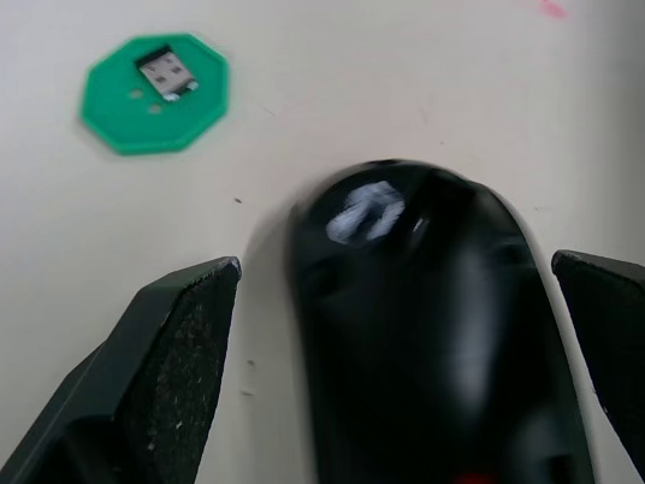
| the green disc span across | 5.0 centimetres. |
